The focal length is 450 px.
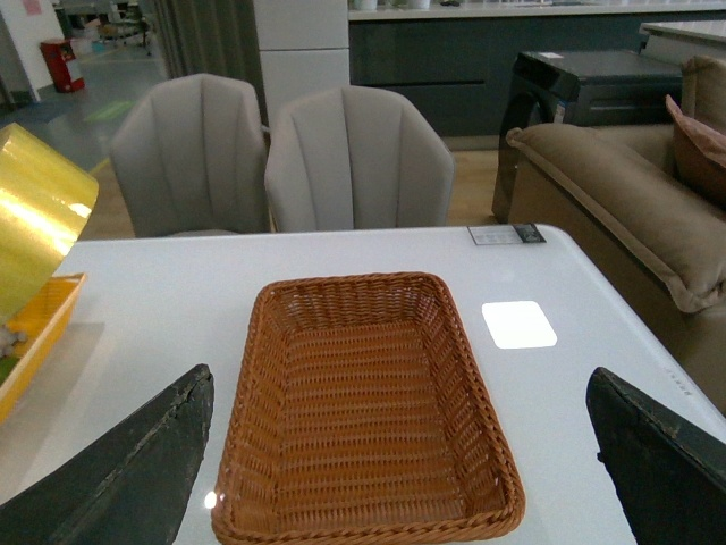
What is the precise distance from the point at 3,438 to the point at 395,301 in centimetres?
47.4

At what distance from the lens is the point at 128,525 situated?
2.73 inches

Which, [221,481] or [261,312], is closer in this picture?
[221,481]

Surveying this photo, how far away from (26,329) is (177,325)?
0.205 metres

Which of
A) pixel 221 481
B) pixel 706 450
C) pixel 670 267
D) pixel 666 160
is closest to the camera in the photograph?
pixel 706 450

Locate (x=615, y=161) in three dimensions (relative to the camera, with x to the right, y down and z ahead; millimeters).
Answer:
(685, -314, 1216)

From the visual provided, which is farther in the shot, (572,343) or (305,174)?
(305,174)

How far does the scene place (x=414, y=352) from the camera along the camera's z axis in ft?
1.878

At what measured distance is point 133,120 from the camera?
1.279 m

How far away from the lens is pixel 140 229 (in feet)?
4.623

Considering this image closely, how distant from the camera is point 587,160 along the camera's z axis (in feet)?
4.154

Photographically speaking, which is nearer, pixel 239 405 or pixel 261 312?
pixel 239 405

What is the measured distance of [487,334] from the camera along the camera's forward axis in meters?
0.619

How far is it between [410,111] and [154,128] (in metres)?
0.764

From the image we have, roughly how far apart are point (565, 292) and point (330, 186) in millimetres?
652

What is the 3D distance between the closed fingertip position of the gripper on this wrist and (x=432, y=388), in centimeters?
43.9

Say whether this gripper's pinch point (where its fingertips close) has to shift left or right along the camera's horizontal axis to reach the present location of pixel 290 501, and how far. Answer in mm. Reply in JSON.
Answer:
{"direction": "left", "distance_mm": 74}

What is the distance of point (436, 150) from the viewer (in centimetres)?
107.1

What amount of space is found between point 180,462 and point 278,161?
3.366 ft

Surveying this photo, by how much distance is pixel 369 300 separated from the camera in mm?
608

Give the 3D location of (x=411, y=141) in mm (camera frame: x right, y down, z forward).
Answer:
(116, -330, 1092)

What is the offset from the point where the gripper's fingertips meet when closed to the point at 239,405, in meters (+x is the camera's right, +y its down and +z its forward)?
(-0.125, 0.100, 0.328)

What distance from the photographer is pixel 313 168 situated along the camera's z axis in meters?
1.126

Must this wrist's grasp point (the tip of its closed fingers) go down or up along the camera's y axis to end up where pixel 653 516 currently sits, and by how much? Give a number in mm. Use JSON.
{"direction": "down", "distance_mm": 20}

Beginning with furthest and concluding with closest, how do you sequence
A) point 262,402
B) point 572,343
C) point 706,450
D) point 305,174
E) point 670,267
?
1. point 305,174
2. point 670,267
3. point 572,343
4. point 262,402
5. point 706,450

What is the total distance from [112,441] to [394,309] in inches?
21.58

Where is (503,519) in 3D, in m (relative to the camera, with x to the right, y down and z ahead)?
(0.105, 0.181, 0.336)
